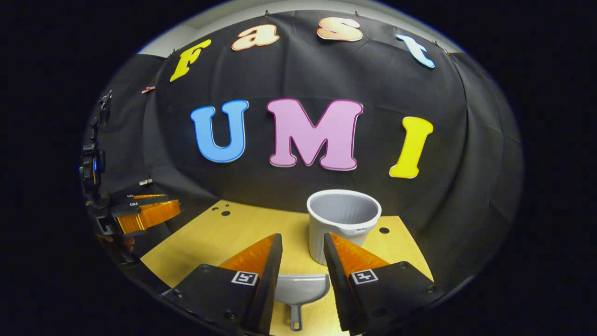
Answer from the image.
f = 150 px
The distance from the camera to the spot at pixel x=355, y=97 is 17.9 inches.
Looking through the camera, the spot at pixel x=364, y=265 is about 3.1 inches away.
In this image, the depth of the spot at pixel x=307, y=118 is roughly 20.5 inches.
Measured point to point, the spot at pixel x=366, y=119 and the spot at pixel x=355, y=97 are 4.0 inches apart.
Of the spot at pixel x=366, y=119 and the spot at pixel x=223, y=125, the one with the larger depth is the spot at pixel x=223, y=125.
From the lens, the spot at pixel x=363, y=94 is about 17.5 inches away.
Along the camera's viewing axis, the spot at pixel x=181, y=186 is 26.1 inches out.
